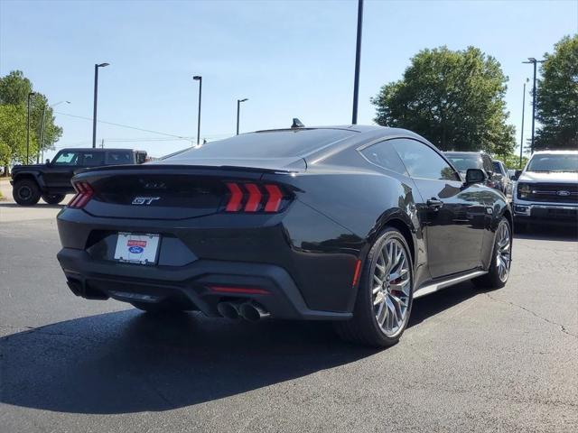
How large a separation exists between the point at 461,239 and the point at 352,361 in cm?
186

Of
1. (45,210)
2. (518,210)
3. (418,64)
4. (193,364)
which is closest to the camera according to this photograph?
(193,364)

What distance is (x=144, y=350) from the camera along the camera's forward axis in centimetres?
390

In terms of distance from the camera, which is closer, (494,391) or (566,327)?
(494,391)

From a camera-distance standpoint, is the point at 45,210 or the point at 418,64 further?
the point at 418,64

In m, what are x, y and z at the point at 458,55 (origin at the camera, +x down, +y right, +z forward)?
(-13.19, 13.85, 50.59)

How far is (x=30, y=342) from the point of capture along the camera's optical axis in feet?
13.3

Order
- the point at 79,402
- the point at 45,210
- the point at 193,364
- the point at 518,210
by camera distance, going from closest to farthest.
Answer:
the point at 79,402 < the point at 193,364 < the point at 518,210 < the point at 45,210

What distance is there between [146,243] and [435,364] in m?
1.84

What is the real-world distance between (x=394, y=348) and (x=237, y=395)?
1.28m

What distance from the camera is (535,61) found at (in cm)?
3681

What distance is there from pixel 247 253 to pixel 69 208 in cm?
141

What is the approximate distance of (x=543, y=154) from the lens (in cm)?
1358

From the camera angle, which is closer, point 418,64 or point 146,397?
point 146,397

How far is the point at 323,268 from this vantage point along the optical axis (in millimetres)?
3441

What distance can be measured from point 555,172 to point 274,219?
1081 cm

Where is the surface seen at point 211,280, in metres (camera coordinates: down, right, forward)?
(0.34, -0.41, 3.29)

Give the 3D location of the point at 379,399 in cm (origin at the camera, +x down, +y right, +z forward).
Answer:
(92, 46, 311)

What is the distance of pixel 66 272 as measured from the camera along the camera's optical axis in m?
3.84

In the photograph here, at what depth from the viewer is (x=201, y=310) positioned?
3383 mm

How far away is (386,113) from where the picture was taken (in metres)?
50.8

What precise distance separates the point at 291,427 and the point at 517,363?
66.1 inches

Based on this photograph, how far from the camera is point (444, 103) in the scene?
49.2m
